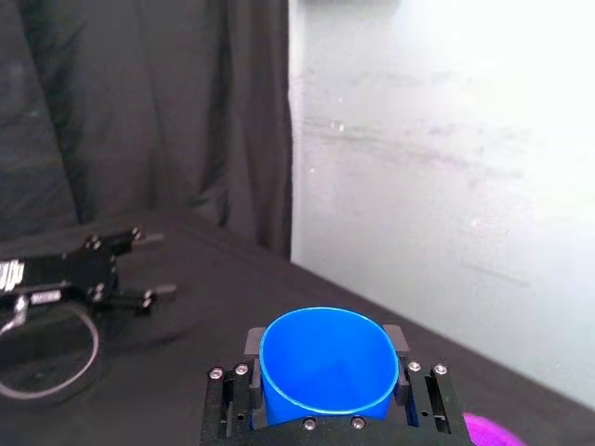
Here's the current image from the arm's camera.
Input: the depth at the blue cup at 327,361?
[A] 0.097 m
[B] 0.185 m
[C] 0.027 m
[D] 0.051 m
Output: B
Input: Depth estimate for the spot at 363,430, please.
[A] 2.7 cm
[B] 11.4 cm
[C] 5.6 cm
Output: B
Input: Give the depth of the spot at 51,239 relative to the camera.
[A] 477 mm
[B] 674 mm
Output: B
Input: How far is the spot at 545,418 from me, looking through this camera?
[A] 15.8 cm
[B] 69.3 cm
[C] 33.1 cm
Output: C
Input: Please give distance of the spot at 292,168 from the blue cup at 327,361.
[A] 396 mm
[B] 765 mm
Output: B
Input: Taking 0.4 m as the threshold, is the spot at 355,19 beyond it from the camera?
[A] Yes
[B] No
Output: A
